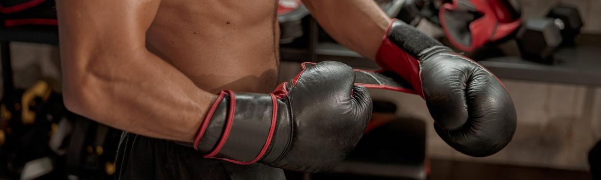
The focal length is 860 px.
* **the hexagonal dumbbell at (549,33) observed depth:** 217.8 centimeters
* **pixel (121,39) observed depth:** 114.4 centimeters
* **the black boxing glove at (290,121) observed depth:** 123.1 centimeters
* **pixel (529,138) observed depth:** 275.4 centimeters
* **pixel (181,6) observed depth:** 132.7 centimeters
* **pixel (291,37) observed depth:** 218.7 centimeters
